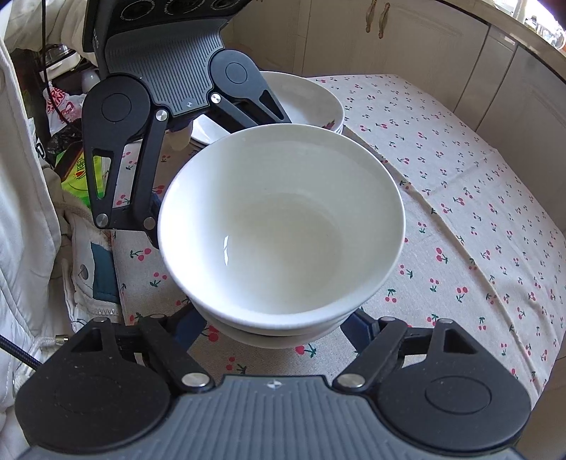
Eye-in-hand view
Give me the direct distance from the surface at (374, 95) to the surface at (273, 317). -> 429 mm
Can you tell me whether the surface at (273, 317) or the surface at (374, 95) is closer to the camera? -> the surface at (273, 317)
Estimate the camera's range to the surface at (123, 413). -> 39 mm
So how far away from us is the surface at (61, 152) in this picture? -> 660 mm
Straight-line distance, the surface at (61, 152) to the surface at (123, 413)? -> 1021 mm
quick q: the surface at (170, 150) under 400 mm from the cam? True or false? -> true
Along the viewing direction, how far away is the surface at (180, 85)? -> 131 mm
